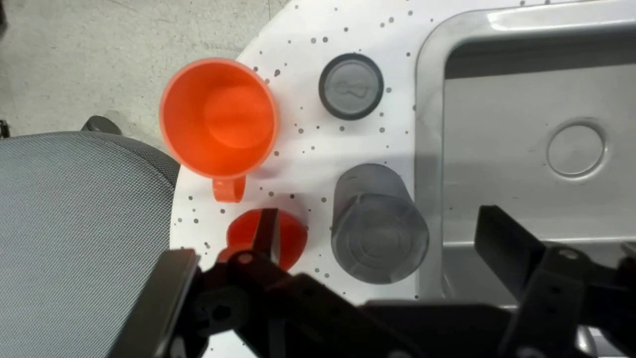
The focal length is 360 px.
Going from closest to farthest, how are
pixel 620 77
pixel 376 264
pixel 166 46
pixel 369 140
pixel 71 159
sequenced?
1. pixel 376 264
2. pixel 369 140
3. pixel 620 77
4. pixel 71 159
5. pixel 166 46

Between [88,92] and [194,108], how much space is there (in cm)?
76.8

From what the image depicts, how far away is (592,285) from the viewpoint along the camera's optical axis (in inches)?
4.28

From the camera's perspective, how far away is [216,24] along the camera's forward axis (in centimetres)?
74.6

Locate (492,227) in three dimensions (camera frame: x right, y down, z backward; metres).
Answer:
(0.070, 0.020, -0.147)

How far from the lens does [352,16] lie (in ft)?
0.654

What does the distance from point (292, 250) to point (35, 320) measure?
350 mm

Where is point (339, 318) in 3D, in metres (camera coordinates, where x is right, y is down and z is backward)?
(0.005, 0.031, -0.081)

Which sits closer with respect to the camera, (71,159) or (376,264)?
(376,264)

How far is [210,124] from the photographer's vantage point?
0.705ft

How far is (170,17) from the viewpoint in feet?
2.463

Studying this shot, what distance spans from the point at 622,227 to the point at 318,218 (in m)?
0.222

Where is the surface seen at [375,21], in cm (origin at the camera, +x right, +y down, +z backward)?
(3.1, -8.6, -19.9)

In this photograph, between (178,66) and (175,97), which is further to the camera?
(178,66)

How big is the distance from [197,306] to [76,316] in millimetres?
360

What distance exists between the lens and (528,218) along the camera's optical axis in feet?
0.884

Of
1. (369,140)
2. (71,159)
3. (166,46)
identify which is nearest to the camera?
(369,140)

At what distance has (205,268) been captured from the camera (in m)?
0.245

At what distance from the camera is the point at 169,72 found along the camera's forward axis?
0.782 meters

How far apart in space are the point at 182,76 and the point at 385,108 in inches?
4.34

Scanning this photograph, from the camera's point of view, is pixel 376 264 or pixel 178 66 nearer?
pixel 376 264

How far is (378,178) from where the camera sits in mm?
182

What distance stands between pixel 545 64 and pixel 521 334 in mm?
235
